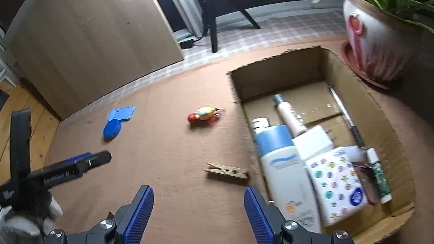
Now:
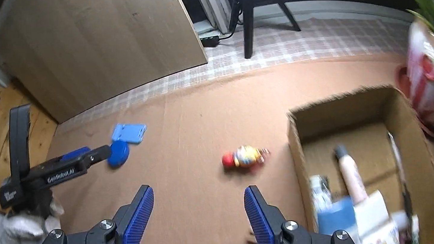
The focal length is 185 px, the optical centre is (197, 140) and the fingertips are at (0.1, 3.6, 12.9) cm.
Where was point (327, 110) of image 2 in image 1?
[261, 71]
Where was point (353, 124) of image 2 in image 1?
[295, 84]
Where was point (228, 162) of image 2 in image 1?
[191, 119]
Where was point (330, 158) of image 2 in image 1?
[272, 108]
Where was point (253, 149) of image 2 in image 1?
[210, 107]
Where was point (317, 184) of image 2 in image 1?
[258, 125]
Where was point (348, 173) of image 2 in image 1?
[285, 113]
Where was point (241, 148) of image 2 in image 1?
[200, 108]
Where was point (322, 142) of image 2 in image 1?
[265, 98]
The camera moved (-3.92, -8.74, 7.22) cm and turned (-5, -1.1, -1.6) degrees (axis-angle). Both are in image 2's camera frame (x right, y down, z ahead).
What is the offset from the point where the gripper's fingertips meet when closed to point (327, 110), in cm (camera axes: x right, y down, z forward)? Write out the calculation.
Match in image 1: (261, 71)
Lens distortion: too large to triangulate
Depth by eye ≈ 16.8 cm
Right of the camera ≈ 14.6 cm
Down from the camera ≈ -3.3 cm
From the fingertips = (right, down, depth) - fingertips = (14.6, -3.3, 16.8) - (0.1, 3.6, 12.9) = (14.5, -6.9, 3.9) cm
Between the fingers? no
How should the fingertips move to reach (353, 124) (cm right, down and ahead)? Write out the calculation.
Match in image 1: (295, 84)
Lens distortion: too large to triangulate
Depth by eye ≈ 17.9 cm
Right of the camera ≈ 20.7 cm
Down from the camera ≈ -2.1 cm
From the fingertips = (right, down, depth) - fingertips = (20.7, -2.1, 17.9) - (0.1, 3.6, 12.9) = (20.6, -5.7, 5.0) cm
Between the fingers? no
